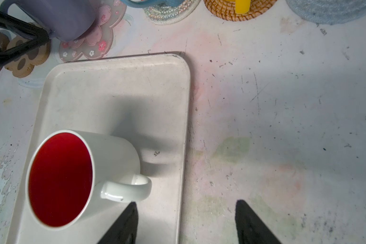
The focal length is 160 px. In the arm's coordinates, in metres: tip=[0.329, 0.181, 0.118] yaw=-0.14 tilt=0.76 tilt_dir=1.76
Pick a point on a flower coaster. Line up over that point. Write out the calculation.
Flower coaster: pixel (97, 40)
Where the gripper would land: (209, 184)
Gap right in the image ≈ -0.187 m
Gap up in the image ≈ 0.223 m
Image right, in the arm's axes = (cos(yaw), sin(yaw)) = (cos(-0.14), sin(-0.14)) = (0.990, -0.140)
Image up, in the arm's axes = (-sin(yaw), cos(yaw)) = (0.140, 0.990)
Move = gap right × image right + gap up × image up = -0.187 × (0.990, -0.140) + 0.223 × (0.140, 0.990) = (-0.154, 0.247) m
New position = tip + move = (0.329, 0.181) + (-0.154, 0.247) = (0.175, 0.428) m
Distance to move = √((-0.154)² + 0.247²) = 0.291 m
Lined up before the move (within 0.02 m)? 0.291 ≥ 0.02, so no
